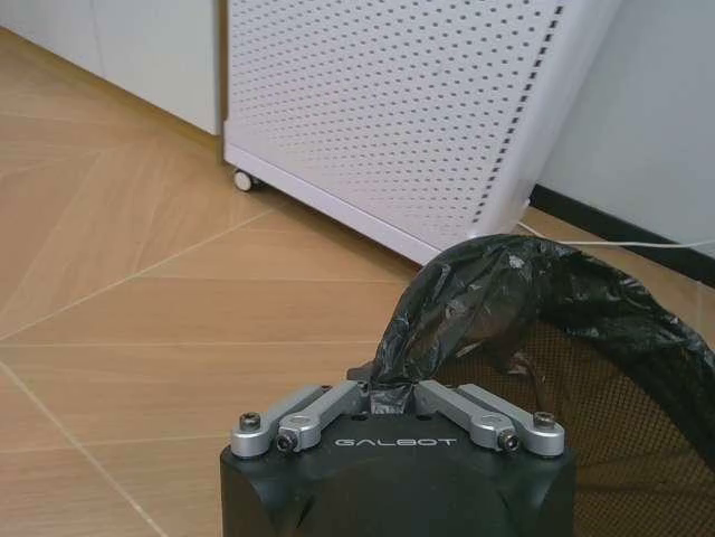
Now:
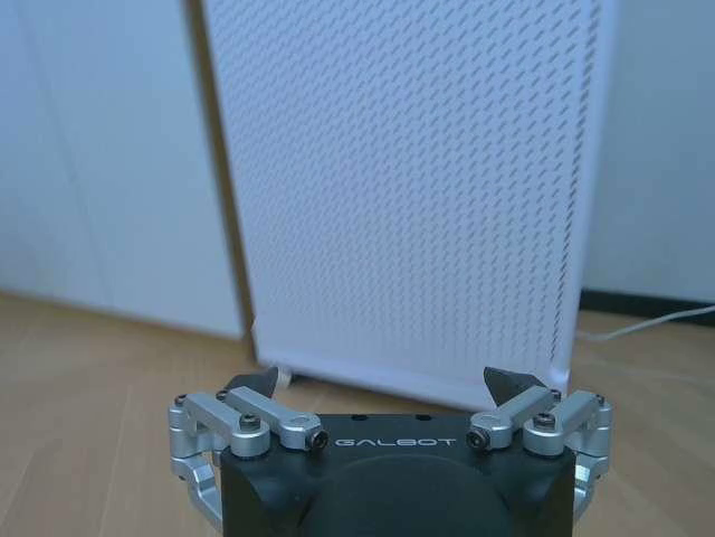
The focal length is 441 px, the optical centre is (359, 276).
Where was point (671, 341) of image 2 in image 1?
[613, 260]
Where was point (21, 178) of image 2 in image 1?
out of view
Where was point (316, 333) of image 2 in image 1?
[276, 146]
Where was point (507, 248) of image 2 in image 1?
[458, 95]
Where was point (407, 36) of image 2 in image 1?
out of view
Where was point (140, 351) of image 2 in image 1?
[121, 129]
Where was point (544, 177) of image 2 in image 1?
[510, 22]
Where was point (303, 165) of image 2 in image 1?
out of view
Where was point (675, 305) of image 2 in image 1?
[636, 234]
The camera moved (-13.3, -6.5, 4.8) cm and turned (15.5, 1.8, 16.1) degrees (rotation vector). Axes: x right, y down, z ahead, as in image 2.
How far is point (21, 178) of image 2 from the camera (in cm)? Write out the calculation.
In image 1: out of view, so can't triangulate
Depth by eye ≈ 101.7 cm
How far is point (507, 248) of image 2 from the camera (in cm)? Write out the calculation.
In image 1: (458, 95)
Lens distortion: small
Corrected for the turn = (458, 95) rotated by (-15.5, -1.8, -16.1) degrees = (403, 206)
Shift in x = 403 - 507 = -104 px
Pixels from centre = 403 - 359 = 44 px
Depth = (focal length × move right - pixels from centre × move ahead) / shift = (441 × (-13.3) - 44 × 4.8) / (-104) = (-5865.3 - 211.2) / (-104) = -6076.5 / (-104) = 58.4 cm
